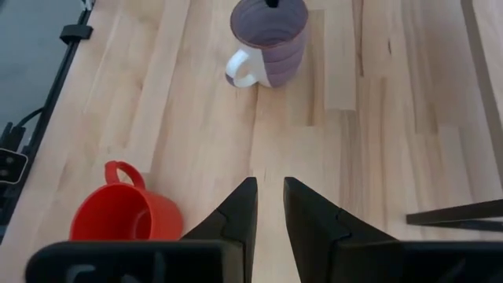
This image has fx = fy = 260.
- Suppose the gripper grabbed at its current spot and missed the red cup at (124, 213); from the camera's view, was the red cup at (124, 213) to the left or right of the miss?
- Left.
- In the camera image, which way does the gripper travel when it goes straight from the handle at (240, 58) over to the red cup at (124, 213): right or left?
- Left.
